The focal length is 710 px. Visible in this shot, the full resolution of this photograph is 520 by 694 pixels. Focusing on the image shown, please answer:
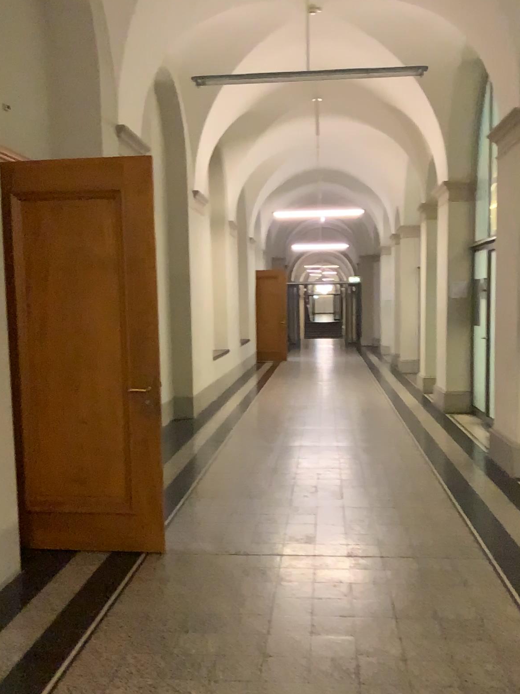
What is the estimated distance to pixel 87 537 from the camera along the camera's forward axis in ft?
14.2

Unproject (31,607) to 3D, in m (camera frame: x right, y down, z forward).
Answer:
(-1.14, 1.30, 3.52)

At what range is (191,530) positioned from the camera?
15.3 feet

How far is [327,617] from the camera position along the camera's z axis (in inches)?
132

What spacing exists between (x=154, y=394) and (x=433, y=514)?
6.85 ft

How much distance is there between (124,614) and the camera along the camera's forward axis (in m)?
3.42

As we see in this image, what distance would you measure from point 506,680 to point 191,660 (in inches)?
50.8

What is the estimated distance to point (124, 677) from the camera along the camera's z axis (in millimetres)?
2844

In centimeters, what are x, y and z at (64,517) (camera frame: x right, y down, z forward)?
(-121, 105, 436)

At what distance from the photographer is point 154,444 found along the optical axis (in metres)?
4.26

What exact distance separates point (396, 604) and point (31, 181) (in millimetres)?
3154

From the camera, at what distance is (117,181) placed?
13.7ft

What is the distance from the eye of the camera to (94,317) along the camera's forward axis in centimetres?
427

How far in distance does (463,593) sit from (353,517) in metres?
1.29

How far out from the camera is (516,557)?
4063 millimetres

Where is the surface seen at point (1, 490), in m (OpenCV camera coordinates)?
(-1.38, 0.77, 3.79)
